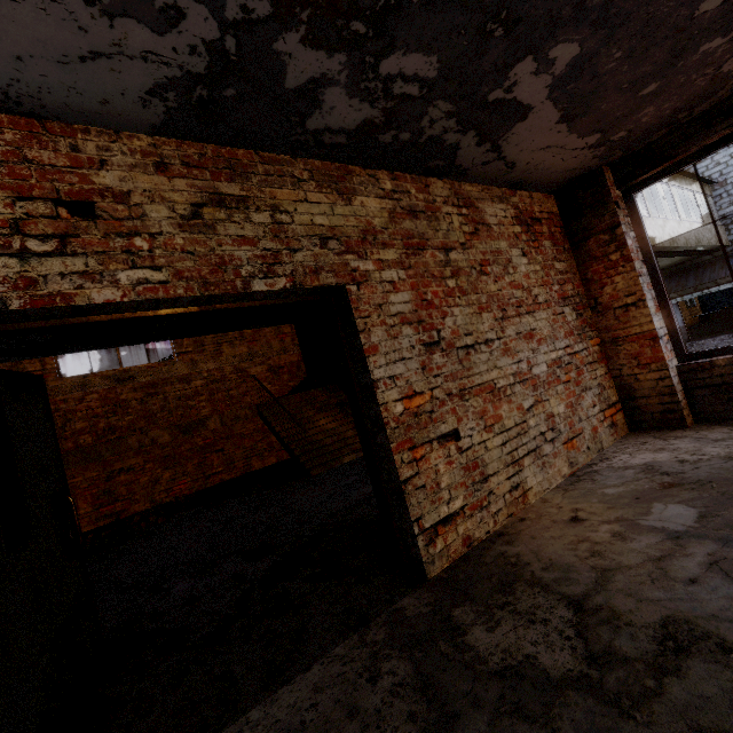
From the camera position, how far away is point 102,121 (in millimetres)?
1999

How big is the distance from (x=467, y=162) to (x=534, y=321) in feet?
5.76

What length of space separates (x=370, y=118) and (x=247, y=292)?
4.87 feet

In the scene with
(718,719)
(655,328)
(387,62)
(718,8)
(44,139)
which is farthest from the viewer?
(655,328)

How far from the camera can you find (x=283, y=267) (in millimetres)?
2469

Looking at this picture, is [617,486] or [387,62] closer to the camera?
[387,62]

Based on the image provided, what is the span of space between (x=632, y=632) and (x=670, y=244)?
49.9ft

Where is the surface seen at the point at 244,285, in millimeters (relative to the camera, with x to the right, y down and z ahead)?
(-764, -506, 2297)

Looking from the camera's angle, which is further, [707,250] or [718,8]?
[707,250]

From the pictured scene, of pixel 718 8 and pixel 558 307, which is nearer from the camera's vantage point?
pixel 718 8

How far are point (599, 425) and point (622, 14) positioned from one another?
3678 mm

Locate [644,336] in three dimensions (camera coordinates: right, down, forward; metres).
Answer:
(3.27, -0.36, 4.32)

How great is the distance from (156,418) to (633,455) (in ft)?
33.5

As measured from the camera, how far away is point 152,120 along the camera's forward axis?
2.08 metres

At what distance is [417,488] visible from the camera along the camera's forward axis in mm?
2697

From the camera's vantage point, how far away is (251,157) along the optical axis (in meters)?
2.51

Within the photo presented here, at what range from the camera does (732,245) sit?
17375 millimetres

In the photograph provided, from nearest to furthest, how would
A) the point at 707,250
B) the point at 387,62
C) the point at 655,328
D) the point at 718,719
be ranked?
the point at 718,719 → the point at 387,62 → the point at 655,328 → the point at 707,250

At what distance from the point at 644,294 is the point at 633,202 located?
1160mm

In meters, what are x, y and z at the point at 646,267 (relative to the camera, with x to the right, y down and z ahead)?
(3.38, -1.20, 4.43)

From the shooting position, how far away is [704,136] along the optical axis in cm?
374

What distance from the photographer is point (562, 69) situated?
102 inches

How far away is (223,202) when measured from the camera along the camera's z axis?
2334 millimetres
